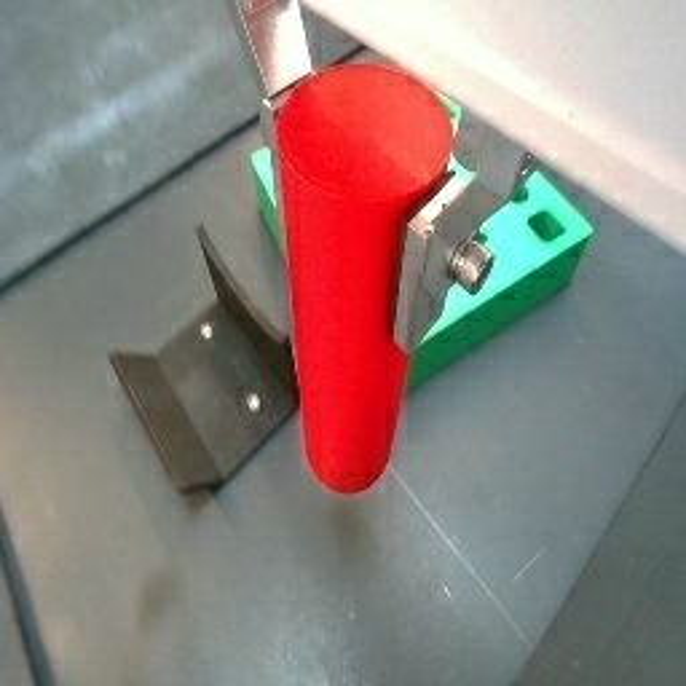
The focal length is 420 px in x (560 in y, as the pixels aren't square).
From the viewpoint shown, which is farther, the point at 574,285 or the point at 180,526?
the point at 574,285

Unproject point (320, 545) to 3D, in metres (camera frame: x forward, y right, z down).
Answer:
(0.301, -0.011, 0.110)

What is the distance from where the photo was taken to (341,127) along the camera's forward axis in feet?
0.378

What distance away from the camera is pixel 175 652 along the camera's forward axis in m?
0.275

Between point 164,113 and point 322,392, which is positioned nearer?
point 322,392

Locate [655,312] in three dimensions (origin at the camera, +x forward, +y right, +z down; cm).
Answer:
(37.3, 28.8, -2.1)

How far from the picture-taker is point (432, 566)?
0.950 feet

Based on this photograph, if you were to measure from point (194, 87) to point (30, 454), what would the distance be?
348 millimetres

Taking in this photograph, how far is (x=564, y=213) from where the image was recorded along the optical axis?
1.189 ft

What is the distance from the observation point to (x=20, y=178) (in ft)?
1.414

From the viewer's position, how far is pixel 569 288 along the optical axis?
38.9 centimetres

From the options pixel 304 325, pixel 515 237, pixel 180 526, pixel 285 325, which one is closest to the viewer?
pixel 304 325

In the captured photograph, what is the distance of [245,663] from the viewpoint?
271 millimetres

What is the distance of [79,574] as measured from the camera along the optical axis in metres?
0.300

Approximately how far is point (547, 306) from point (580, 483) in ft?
0.416

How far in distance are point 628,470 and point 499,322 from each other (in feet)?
0.414

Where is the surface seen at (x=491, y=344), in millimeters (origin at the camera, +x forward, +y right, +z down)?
(367, 138, 1)

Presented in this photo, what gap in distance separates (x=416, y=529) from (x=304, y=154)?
246mm

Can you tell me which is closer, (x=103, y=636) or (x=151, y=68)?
(x=103, y=636)

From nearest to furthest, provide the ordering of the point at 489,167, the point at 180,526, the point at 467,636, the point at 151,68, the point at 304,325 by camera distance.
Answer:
the point at 489,167 → the point at 304,325 → the point at 467,636 → the point at 180,526 → the point at 151,68

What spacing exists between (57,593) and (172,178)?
34.3 centimetres

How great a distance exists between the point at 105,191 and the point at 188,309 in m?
0.164

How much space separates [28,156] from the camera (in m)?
0.433
